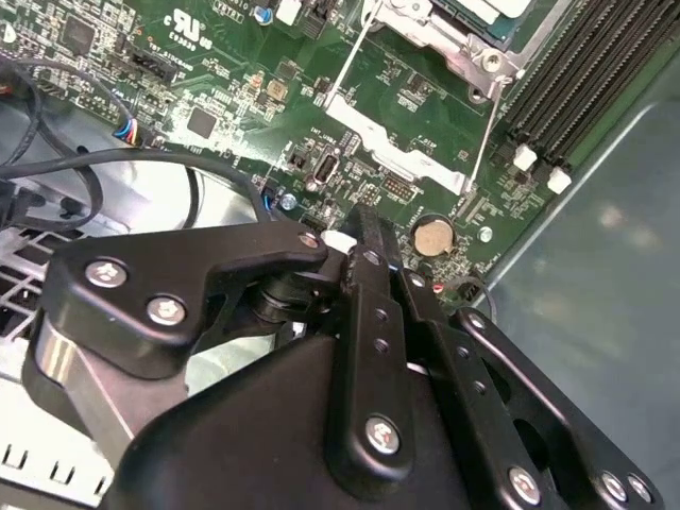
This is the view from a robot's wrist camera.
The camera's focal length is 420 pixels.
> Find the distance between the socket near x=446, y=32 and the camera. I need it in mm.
172 millimetres
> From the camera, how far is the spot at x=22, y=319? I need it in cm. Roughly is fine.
16 centimetres
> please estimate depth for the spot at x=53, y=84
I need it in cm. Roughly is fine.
18 centimetres
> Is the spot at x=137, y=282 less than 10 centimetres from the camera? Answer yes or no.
yes
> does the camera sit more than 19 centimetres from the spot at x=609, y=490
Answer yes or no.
no
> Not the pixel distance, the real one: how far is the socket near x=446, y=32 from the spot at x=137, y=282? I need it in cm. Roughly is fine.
16 centimetres
